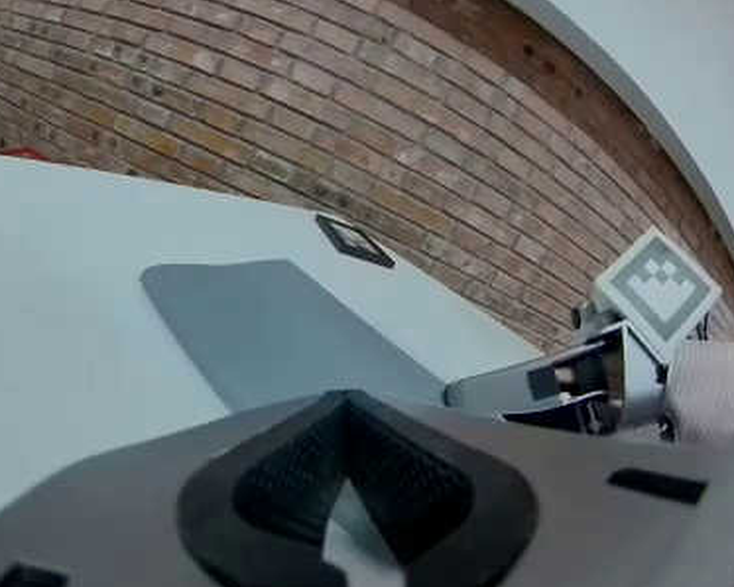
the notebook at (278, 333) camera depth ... 21.6 cm
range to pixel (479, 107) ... 62.6 cm
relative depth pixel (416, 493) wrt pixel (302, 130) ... -53.5 cm
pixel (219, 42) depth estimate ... 49.9 cm
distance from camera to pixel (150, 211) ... 25.9 cm
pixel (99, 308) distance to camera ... 14.1 cm
